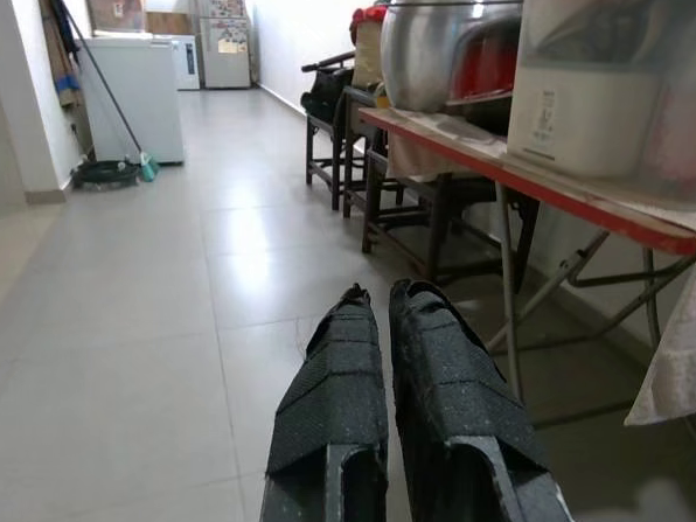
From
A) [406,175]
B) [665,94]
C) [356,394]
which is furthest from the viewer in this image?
[406,175]

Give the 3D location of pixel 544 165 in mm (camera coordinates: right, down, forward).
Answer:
(259, -125, 636)

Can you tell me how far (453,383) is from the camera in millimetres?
67

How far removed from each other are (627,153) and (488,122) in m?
0.334

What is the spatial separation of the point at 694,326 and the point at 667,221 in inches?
4.27

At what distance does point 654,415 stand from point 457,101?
0.565 meters

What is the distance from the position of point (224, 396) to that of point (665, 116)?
1.093 m

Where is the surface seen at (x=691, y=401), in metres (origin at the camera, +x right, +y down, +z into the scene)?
(0.379, 0.154, 0.543)

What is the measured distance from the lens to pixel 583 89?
56.3cm

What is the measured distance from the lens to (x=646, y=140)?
21.11 inches

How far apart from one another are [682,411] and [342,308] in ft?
2.028

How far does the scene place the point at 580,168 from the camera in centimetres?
58.3

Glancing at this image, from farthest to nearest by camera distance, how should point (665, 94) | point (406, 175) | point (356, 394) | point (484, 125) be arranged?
point (406, 175) > point (484, 125) > point (665, 94) > point (356, 394)

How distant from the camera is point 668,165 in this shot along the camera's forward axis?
514 millimetres

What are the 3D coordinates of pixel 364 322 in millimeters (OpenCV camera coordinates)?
(3, 10, 80)

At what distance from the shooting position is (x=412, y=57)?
1026mm

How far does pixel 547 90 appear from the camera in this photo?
2.012 ft

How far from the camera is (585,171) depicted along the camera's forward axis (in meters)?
0.580

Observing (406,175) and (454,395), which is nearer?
(454,395)

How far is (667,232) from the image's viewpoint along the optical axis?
44.5 cm

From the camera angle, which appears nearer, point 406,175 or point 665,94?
point 665,94

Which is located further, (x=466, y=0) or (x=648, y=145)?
(x=466, y=0)

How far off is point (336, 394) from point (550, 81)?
0.645 m
